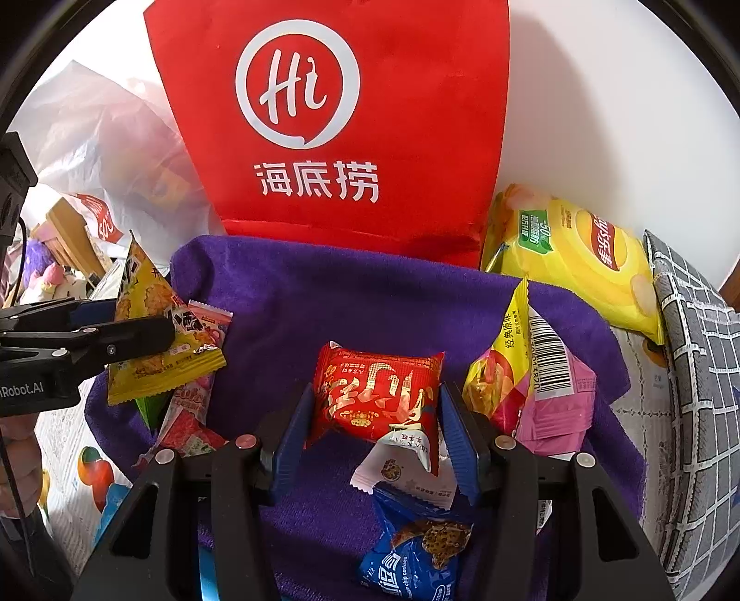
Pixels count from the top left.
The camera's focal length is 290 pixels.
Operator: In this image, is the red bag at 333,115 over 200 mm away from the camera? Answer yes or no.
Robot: no
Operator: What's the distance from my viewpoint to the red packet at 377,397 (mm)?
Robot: Looks like 103 mm.
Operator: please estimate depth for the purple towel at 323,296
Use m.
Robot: 0.213 m from the camera.
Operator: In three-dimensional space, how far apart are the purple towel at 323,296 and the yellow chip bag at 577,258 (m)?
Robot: Around 0.196 m, point to point.
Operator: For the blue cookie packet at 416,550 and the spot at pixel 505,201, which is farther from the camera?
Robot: That would be the spot at pixel 505,201.
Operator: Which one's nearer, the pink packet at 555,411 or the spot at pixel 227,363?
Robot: The pink packet at 555,411 sits closer.
